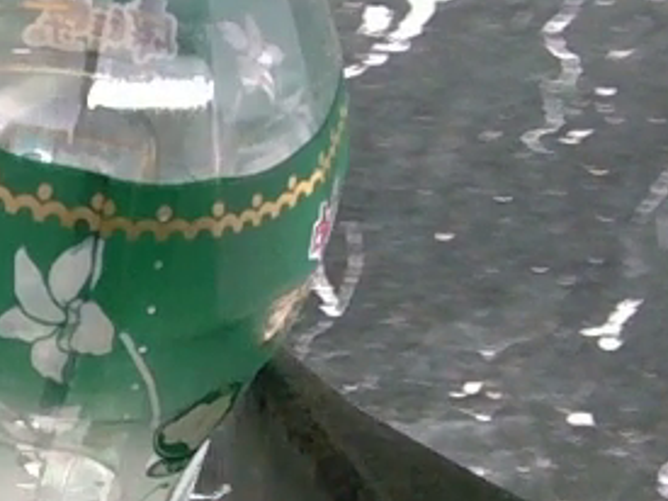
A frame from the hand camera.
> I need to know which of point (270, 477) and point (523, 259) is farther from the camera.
Point (523, 259)
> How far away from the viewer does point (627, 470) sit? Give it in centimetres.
Approximately 29.1 cm
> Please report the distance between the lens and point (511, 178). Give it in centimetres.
Approximately 19.9 cm
